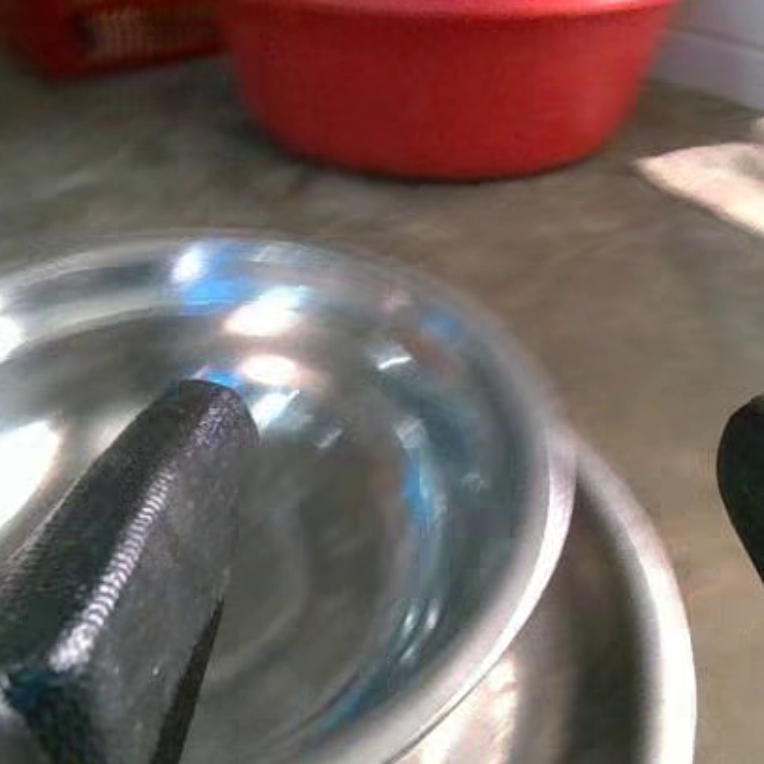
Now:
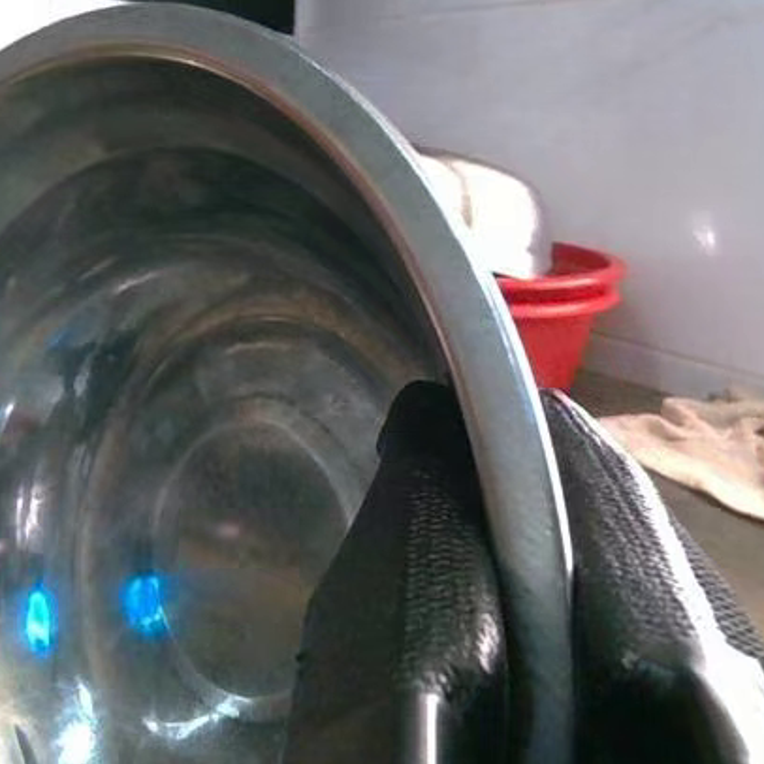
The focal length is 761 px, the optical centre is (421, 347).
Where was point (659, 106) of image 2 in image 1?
out of view
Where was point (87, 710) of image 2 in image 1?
out of view
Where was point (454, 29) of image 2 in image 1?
out of view
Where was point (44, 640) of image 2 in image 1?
out of view
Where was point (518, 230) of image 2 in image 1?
out of view
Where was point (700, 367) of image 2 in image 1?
out of view
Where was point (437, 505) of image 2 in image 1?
on the gripper
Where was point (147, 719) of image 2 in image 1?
out of view
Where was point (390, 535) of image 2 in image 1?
on the gripper
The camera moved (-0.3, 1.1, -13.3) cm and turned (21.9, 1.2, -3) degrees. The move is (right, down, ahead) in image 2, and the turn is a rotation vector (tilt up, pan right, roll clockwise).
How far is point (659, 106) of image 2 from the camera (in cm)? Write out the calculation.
Match in image 1: out of view, so can't triangulate
Depth by eye ≈ 62.6 cm
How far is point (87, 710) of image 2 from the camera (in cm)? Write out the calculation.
Match in image 1: out of view, so can't triangulate
Depth by eye ≈ 14.2 cm
